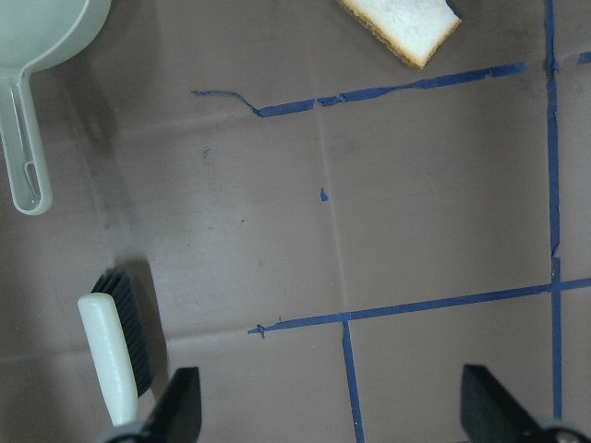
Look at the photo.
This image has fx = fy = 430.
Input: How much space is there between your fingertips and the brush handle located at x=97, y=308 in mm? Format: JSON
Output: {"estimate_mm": 348}
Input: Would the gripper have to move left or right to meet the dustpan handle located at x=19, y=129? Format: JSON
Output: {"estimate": "left"}
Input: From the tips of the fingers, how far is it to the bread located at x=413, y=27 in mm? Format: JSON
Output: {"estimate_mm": 356}
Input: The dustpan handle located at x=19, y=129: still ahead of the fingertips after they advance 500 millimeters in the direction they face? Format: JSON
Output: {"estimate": false}
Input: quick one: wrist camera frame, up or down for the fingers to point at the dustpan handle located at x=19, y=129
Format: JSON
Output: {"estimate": "up"}
